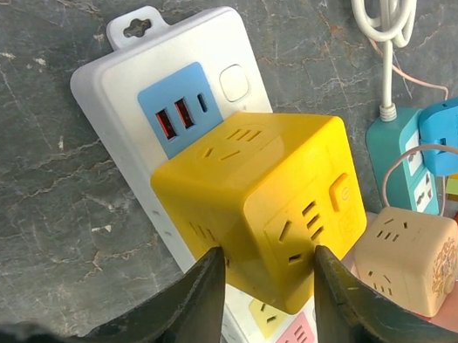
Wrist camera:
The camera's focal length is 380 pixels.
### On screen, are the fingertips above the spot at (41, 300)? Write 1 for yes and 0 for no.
1.

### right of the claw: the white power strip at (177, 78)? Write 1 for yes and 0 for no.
0

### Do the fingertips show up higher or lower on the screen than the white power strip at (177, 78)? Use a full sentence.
The fingertips are lower in the camera image.

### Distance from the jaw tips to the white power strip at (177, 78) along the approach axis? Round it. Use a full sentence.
In the gripper's forward direction, the gap from the tips to the white power strip at (177, 78) measures 2in.

